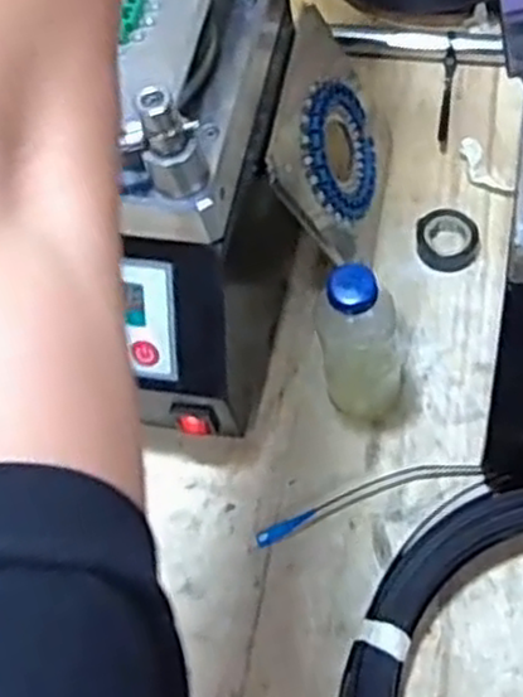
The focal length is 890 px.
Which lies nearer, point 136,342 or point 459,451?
point 136,342

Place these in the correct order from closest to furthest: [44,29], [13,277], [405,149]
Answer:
[13,277] < [44,29] < [405,149]

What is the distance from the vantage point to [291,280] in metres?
0.763

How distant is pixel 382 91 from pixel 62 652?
0.727m

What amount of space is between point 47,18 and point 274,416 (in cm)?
50.4

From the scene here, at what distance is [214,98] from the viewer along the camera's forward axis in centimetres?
56.4

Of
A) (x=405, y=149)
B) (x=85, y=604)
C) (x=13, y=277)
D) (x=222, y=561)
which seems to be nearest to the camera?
(x=85, y=604)

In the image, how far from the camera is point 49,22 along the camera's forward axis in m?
0.232

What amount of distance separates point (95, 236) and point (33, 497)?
0.077m

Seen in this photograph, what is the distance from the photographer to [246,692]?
0.630 meters

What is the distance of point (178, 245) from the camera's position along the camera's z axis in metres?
0.558

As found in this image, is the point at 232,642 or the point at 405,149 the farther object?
the point at 405,149

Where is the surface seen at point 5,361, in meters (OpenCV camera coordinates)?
(-0.051, 0.002, 0.188)

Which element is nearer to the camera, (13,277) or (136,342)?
(13,277)

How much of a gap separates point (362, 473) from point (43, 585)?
52.8cm

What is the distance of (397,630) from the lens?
58.6 cm

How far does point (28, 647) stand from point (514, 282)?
413 mm

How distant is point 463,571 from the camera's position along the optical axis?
25.10 inches

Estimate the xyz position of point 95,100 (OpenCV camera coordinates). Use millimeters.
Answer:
(-44, -66, 243)

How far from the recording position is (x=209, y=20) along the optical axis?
0.559 metres

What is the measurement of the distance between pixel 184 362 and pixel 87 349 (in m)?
0.404

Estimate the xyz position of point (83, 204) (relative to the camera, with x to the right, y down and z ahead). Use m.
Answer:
(-0.044, -0.036, 0.229)

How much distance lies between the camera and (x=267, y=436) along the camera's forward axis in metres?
0.706
